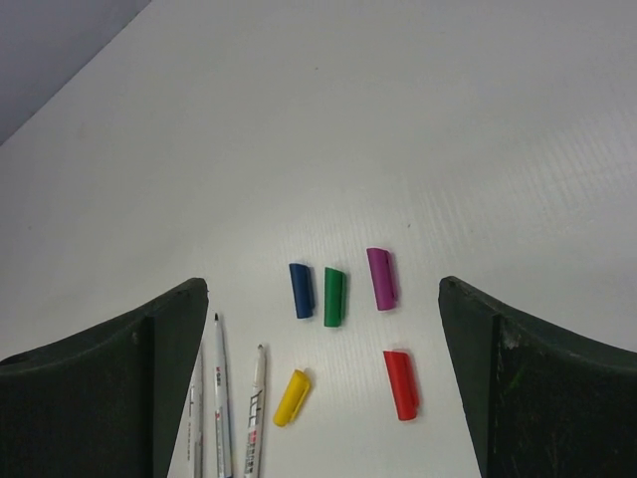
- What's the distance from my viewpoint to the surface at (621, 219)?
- It's 0.197 m away.
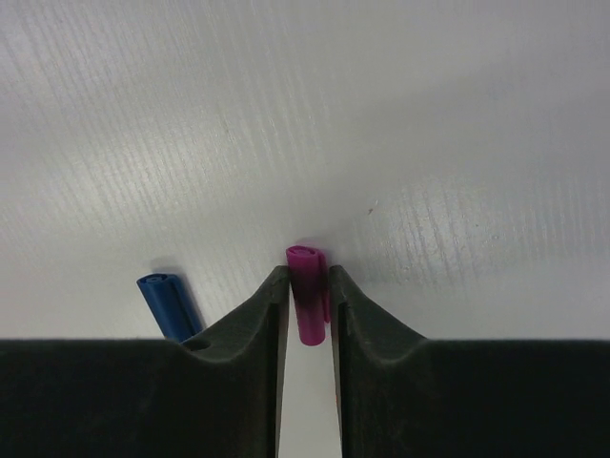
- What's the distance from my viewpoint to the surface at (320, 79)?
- It's 0.125 m away.
